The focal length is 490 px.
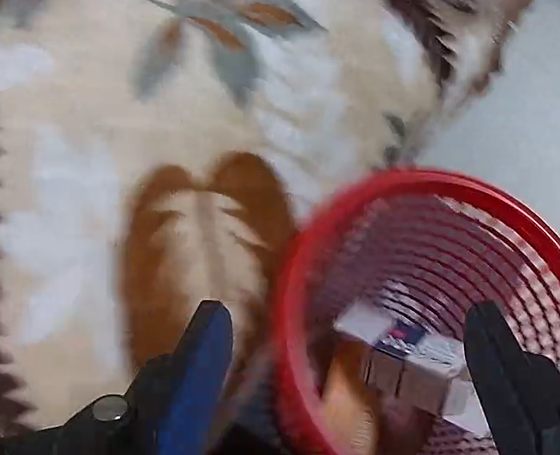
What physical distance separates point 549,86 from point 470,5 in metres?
0.957

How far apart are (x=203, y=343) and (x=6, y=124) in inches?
8.47

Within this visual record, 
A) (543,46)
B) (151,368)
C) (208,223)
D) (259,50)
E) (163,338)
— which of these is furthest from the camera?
(543,46)

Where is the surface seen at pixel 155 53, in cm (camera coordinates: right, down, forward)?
(-8.3, -11.1, 30.0)

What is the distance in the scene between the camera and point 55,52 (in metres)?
0.283

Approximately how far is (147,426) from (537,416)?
0.067 meters

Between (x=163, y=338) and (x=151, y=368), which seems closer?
(x=151, y=368)

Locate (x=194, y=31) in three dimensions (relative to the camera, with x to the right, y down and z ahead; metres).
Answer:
(-0.062, -0.133, 0.318)

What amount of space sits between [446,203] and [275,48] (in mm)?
159

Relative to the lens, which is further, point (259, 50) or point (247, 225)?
point (259, 50)

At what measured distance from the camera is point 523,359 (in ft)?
0.288

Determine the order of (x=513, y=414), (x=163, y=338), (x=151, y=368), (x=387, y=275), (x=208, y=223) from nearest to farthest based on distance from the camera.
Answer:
(x=513, y=414), (x=151, y=368), (x=163, y=338), (x=208, y=223), (x=387, y=275)

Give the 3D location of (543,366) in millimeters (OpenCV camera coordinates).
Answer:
(51, 29, 85)

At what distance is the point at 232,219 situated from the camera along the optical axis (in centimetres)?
26.3

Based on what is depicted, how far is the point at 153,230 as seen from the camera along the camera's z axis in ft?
0.797

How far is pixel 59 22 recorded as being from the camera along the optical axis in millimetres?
297

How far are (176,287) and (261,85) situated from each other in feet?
0.476

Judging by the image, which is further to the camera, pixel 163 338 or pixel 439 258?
pixel 439 258

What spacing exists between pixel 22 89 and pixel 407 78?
281mm

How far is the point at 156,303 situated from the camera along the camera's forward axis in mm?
230

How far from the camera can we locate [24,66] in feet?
0.891

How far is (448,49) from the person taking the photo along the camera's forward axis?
40.5 centimetres

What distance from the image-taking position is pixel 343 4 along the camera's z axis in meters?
0.378
